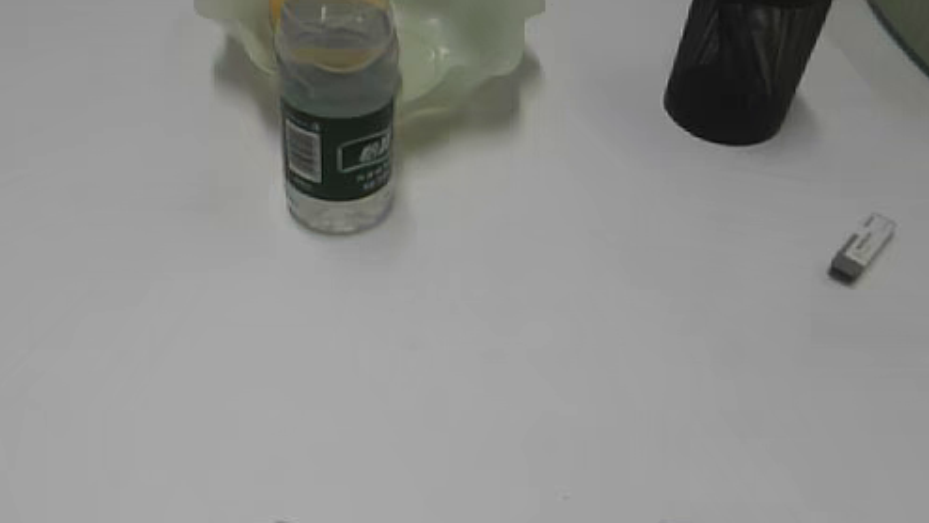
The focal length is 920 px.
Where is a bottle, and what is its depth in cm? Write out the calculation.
Location: (333, 32)
Opposite edges: (281, 83), (397, 77)
Size in the image = sqrt((397 - 281)^2 + (83 - 77)^2) = 116 px
Real size ≈ 5.6 cm
Distance = focal length * real size / size in the image = 920 * 5.6 / 116 = 44.4 cm
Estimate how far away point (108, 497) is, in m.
0.39
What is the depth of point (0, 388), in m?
0.42
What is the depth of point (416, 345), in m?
0.46
